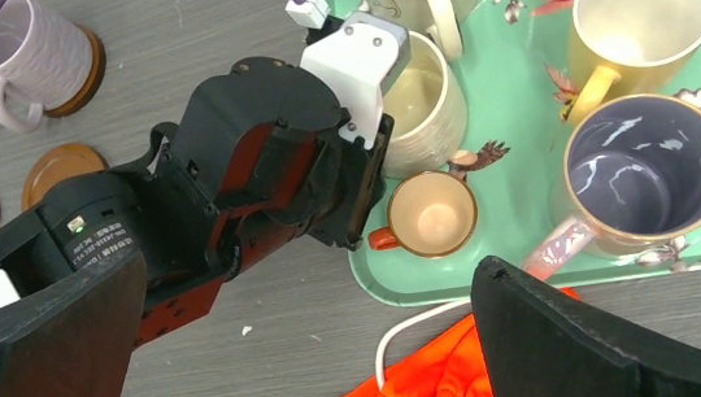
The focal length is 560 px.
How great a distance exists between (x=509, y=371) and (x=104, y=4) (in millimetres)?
643

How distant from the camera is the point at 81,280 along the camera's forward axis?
0.116 metres

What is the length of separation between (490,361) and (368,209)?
0.888 ft

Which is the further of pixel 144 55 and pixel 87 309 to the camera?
pixel 144 55

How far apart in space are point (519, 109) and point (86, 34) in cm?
46.6

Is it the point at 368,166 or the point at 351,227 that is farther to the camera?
the point at 351,227

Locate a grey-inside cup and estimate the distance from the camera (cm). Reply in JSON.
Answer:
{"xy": [644, 174], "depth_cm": 42.4}

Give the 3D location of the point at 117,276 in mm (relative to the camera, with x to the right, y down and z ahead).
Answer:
(-54, 18, 126)

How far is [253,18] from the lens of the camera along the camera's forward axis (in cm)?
56.4

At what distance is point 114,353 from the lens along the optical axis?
0.125 metres

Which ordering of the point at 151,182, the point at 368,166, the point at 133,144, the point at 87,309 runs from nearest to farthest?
1. the point at 87,309
2. the point at 151,182
3. the point at 368,166
4. the point at 133,144

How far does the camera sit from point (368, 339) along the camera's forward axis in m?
0.464

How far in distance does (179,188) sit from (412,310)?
252 millimetres

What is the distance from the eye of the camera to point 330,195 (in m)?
0.350

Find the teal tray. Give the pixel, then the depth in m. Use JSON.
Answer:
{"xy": [513, 96], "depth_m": 0.473}

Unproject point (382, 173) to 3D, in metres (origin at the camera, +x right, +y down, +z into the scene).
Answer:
(0.025, -0.020, 0.452)

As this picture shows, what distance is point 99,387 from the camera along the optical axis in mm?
116

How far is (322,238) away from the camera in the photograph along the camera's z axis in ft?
1.300

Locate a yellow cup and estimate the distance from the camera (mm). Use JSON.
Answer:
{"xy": [640, 17], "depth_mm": 403}

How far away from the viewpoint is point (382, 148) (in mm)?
367
